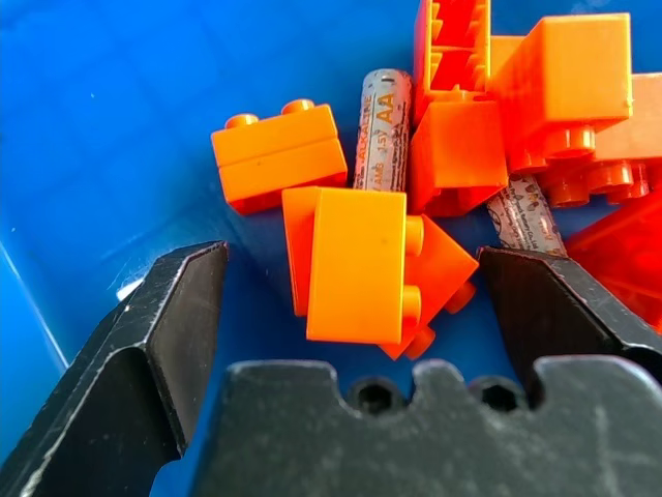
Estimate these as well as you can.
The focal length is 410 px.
Q: the depth at the orange brick near (358, 264)?
Options: 13.4 cm | 8.1 cm | 22.0 cm | 5.0 cm
A: 8.1 cm
Q: Is the spot at pixel (48, 377) nearer than 20 cm to the camera or not?
Options: Yes | No
A: Yes
Q: Find the distance between the spot at pixel (471, 128) and the camera.
Options: 9.2 cm | 14.0 cm
A: 9.2 cm
Q: Next: the spot at pixel (356, 106) or the spot at pixel (641, 230), which is closer to the camera?
Options: the spot at pixel (356, 106) | the spot at pixel (641, 230)
A: the spot at pixel (641, 230)
Q: Work out how far the spot at pixel (159, 170) is from the camera's viewpoint.
Options: 11.7 cm | 24.0 cm
A: 11.7 cm
Q: What's the z-distance of the spot at pixel (76, 189) from the camera?
Options: 11.6 cm | 34.1 cm | 19.8 cm | 6.7 cm
A: 11.6 cm
Q: From the camera, how far is the spot at pixel (59, 344)?
Options: 10.6 cm | 7.4 cm
A: 10.6 cm
Q: Work out how far the orange brick near (358, 264) is from the spot at pixel (59, 344).
Options: 5.1 cm | 8.3 cm
A: 8.3 cm
